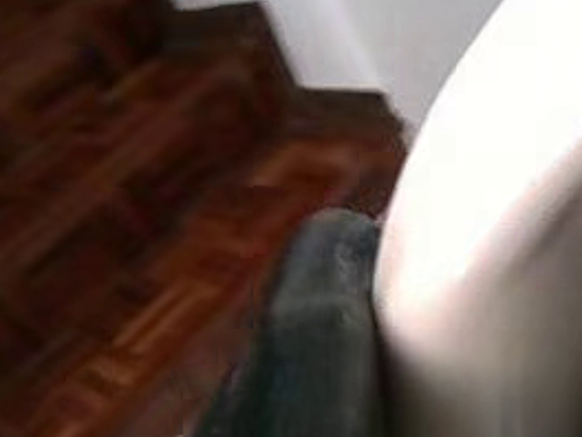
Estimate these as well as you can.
**Roughly how far is pixel (x=442, y=422) from pixel (x=430, y=312) in the actual scene (mm)?**
About 11 mm.

**What is the true 3D distance from pixel (x=384, y=374) to pixel (x=386, y=263) (mm)?**
About 10 mm.

**Along the viewing direction, how far away is pixel (x=430, y=312) (mm)?**
About 69 mm.

**depth of pixel (x=386, y=263)
[mm]**
About 73 mm.

